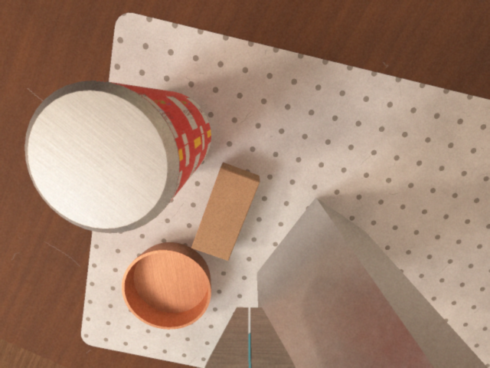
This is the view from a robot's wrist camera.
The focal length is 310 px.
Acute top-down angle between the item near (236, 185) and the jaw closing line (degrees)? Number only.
69

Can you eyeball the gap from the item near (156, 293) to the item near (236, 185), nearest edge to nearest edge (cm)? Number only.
0.8

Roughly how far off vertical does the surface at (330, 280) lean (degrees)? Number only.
0

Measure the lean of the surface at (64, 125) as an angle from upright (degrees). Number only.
90

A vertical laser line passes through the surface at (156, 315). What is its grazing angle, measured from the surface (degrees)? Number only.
8

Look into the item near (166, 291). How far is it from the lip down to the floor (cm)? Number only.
1.6

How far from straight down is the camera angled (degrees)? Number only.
15

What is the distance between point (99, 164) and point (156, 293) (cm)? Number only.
18.3

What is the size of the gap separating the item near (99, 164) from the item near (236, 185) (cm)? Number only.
1.4

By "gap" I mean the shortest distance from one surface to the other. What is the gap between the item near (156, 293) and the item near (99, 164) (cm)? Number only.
5.7

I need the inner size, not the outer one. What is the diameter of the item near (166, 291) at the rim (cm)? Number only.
7.0

